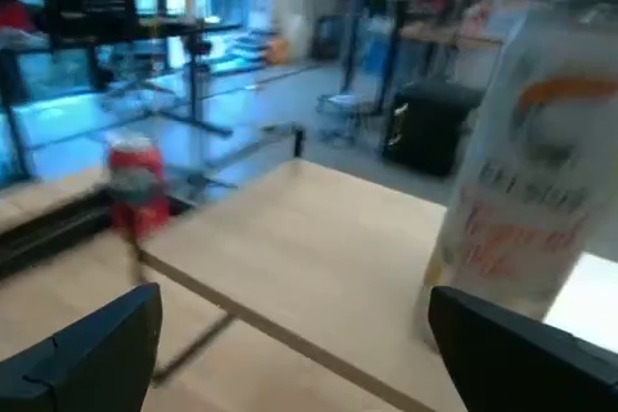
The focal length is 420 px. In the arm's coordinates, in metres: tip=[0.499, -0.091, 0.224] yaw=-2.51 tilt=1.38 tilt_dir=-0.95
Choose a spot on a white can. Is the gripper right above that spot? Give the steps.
White can: pixel (523, 178)
Spot straight below the gripper: below the picture
Offset right in the picture ≈ 0.082 m
Offset up in the picture ≈ 0.054 m
Picture right, in the arm's axes = (cos(yaw), sin(yaw)) = (cos(-2.51), sin(-2.51)) = (-0.807, -0.590)
Picture up, in the arm's axes = (-sin(yaw), cos(yaw)) = (0.590, -0.807)
Move = offset right * picture right + offset up * picture up = 0.082 * (-0.807, -0.590) + 0.054 * (0.590, -0.807) = (-0.034, -0.092) m
New position = tip + move = (0.499, -0.091) + (-0.034, -0.092) = (0.465, -0.183) m
Distance to move = sqrt((-0.034)^2 + (-0.092)^2) = 0.098 m
Lined up (within 0.02 m)? 0.098 >= 0.02, so no
